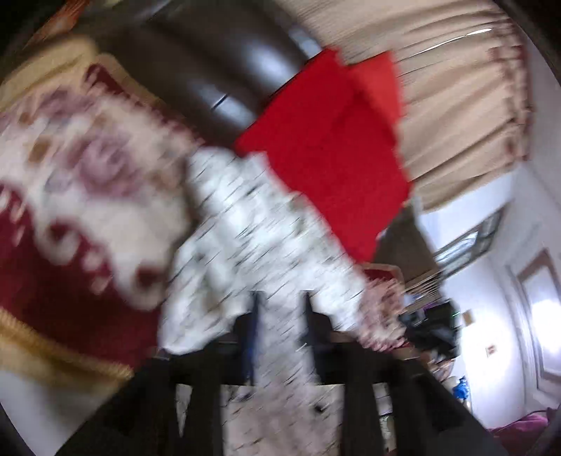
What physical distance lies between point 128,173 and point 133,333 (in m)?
0.189

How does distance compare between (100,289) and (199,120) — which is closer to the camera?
(100,289)

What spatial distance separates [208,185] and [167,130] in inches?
7.75

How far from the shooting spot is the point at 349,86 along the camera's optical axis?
578 millimetres

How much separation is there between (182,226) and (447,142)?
4.882ft

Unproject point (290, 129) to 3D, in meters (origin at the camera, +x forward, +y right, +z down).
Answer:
(0.539, 0.032, -0.308)

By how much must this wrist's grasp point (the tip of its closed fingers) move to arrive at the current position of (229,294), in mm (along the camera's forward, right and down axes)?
(86, -52, 21)

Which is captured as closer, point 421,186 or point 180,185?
point 180,185

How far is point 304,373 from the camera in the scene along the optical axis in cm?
26.1

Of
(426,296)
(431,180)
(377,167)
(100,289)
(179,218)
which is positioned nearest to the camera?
(100,289)

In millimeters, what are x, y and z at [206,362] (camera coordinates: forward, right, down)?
(65, -26, 43)

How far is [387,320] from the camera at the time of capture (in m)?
0.812

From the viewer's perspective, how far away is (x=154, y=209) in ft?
0.736

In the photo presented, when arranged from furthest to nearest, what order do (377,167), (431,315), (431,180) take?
1. (431,180)
2. (377,167)
3. (431,315)

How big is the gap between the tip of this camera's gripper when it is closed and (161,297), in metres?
0.128

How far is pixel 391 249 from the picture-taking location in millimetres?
1288

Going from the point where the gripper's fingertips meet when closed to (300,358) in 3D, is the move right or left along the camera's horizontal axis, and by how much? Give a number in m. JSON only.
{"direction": "right", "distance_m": 0.031}

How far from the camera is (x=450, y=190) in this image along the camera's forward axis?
1305 mm

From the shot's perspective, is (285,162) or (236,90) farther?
(285,162)

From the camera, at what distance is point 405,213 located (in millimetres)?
1295

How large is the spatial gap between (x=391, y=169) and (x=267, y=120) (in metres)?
0.633

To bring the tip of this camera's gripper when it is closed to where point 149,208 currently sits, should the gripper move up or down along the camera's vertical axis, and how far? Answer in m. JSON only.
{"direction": "up", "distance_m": 0.074}

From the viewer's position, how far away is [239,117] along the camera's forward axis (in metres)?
0.453

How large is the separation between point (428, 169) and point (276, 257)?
137.0 centimetres

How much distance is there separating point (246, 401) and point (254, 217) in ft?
0.777

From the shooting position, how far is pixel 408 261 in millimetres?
1192

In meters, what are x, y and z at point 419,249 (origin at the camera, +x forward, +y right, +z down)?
(1.167, 0.901, 0.053)
